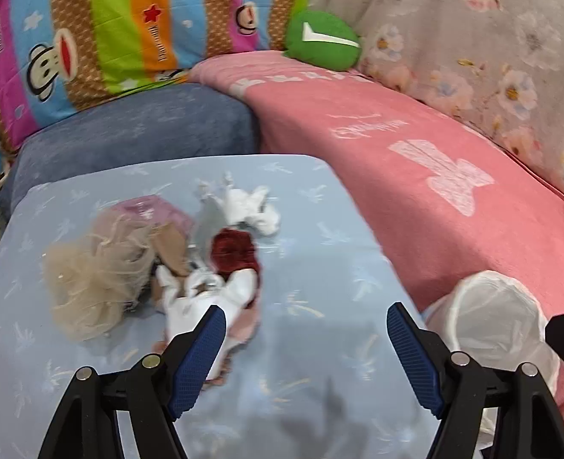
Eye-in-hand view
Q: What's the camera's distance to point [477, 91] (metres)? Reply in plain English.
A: 0.655 metres.
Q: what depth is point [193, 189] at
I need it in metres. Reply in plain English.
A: I'd estimate 0.388 metres.
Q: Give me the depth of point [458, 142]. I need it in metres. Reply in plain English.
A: About 0.608 metres from the camera.
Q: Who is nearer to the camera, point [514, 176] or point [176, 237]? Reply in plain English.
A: Point [176, 237] is the nearer one.
